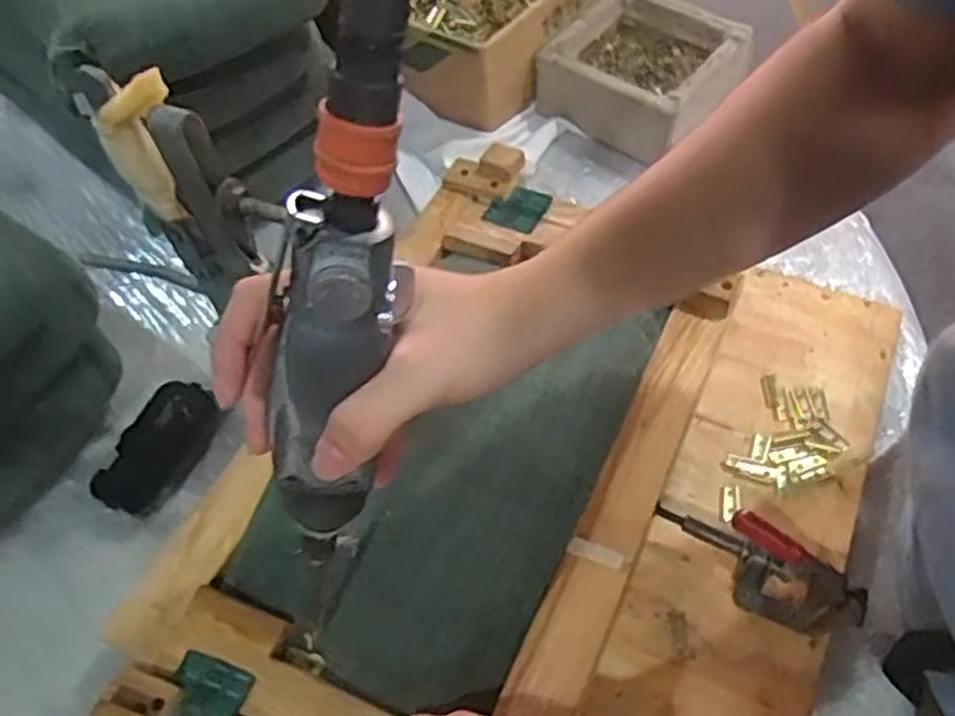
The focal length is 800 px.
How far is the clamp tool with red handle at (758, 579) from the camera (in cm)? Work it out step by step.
Edges: (658, 504), (826, 627)
Actual span: about 14.0 cm
Apparent span = sqrt((826 - 658)^2 + (627 - 504)^2) = 208 px
Depth = focal length * actual span / apparent span = 800 * 14.0 / 208 = 53.8 cm
